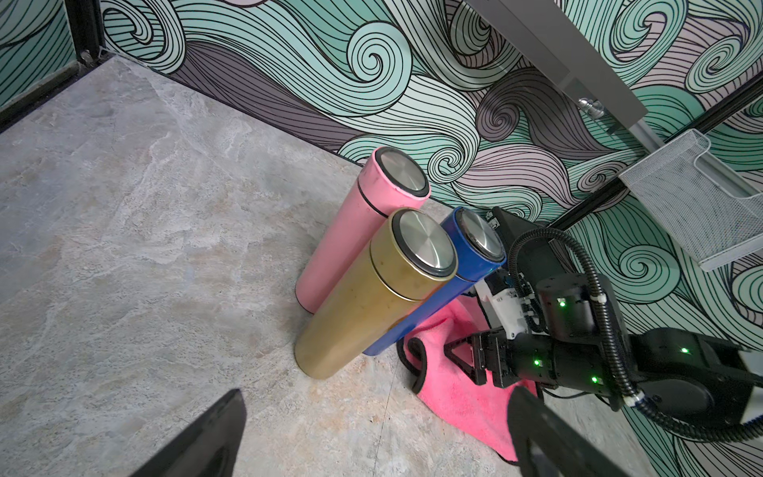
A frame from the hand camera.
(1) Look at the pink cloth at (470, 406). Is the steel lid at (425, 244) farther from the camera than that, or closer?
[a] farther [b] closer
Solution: b
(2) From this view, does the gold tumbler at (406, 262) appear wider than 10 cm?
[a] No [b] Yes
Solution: a
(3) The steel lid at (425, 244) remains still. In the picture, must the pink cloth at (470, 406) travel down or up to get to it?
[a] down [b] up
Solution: b
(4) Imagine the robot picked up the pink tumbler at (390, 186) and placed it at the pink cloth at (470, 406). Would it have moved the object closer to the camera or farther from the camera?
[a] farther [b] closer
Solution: a
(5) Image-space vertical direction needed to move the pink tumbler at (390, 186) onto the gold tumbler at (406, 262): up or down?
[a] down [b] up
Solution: a
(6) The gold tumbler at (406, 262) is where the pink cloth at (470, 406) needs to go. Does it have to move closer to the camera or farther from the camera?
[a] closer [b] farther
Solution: a
